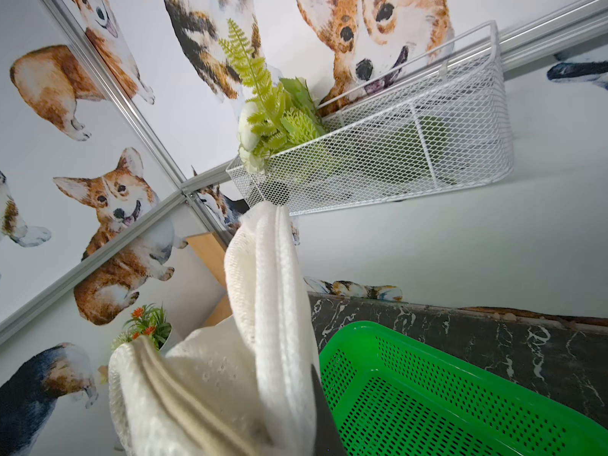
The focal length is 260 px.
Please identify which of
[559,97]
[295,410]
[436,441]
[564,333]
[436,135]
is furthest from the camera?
[564,333]

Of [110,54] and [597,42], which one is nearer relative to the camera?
[597,42]

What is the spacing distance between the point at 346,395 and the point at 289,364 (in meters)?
0.492

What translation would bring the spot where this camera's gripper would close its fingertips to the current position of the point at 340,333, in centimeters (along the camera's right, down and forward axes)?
(7.4, 14.3, 41.0)

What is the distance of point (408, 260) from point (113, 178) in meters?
0.763

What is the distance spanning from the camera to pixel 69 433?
0.559 metres

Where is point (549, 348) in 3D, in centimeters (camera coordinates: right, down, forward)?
(39.3, 18.0, 42.1)

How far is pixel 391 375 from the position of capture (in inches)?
19.07

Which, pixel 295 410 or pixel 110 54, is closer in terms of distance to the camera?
pixel 295 410

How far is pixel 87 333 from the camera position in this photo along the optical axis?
59.6cm

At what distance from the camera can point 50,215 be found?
22.10 inches

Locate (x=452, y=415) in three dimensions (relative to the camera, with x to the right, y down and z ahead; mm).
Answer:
(230, 273, 403)

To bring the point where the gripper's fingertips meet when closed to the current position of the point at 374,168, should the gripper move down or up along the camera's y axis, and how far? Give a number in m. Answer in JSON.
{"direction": "up", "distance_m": 0.123}

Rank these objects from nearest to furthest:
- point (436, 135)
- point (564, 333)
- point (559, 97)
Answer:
1. point (436, 135)
2. point (559, 97)
3. point (564, 333)

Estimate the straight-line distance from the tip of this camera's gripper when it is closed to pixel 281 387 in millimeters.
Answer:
21

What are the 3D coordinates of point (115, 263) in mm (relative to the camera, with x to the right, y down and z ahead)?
(-495, 88, 650)

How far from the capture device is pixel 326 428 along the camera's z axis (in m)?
0.063

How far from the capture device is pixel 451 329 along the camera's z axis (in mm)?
513

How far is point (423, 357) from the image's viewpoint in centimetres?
40.6

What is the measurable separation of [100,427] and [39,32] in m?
0.891

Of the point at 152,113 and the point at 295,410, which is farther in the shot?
the point at 152,113

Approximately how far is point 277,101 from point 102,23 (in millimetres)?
568

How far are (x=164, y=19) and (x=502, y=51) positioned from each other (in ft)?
1.841

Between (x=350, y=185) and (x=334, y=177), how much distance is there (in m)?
0.024

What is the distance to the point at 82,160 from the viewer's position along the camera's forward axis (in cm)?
61.5

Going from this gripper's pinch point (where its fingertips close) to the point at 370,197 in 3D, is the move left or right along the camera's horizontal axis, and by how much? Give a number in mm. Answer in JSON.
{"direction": "right", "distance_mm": 95}

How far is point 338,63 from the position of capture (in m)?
0.391
